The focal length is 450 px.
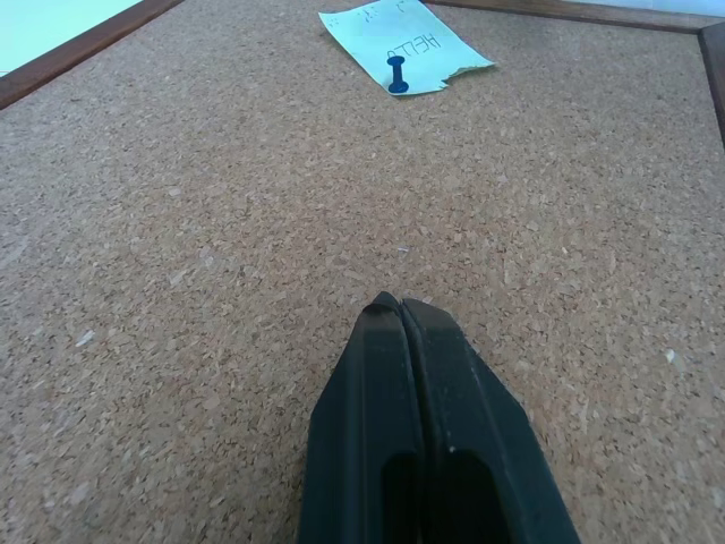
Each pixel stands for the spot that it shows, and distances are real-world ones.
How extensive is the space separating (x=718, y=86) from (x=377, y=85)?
0.131 metres

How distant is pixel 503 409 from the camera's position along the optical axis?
67 mm

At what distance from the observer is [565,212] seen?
12.9 cm

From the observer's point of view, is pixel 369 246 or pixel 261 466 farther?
pixel 369 246

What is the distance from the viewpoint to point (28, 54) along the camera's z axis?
0.216 metres

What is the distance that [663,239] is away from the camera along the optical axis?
0.121 meters

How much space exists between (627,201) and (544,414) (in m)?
0.077

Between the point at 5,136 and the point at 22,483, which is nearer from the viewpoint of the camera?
the point at 22,483

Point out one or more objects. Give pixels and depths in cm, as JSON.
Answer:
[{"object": "blue pushpin", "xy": [397, 79], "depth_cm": 17.3}]

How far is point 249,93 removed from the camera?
6.90 inches

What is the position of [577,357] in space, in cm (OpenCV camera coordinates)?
(4.8, 1.8, 9.9)

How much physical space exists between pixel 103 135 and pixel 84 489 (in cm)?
12.5

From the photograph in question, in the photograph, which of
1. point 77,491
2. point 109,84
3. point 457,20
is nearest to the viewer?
point 77,491

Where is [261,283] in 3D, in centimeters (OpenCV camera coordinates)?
(-2.6, 0.2, 11.4)

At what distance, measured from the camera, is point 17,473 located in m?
0.086

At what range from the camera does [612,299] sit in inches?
4.28

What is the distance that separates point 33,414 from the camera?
93mm

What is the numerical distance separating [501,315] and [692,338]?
43mm
